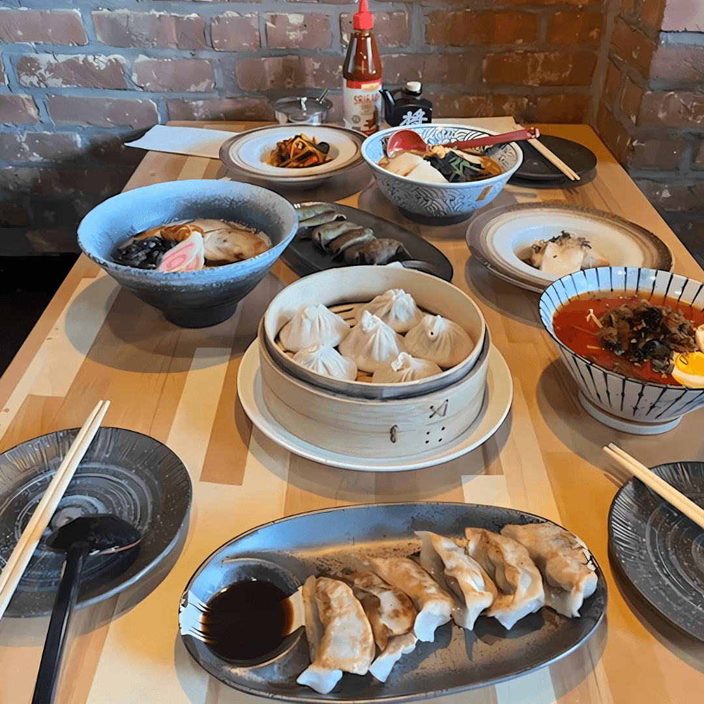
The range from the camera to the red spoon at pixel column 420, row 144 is 1.139 m.
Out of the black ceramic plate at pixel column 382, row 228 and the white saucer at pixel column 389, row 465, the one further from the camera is the black ceramic plate.
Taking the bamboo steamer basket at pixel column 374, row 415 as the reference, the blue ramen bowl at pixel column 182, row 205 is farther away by 0.230 m.
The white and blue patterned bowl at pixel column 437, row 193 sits 1.033 m from the camera.
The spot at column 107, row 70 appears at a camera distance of 1.396 m.
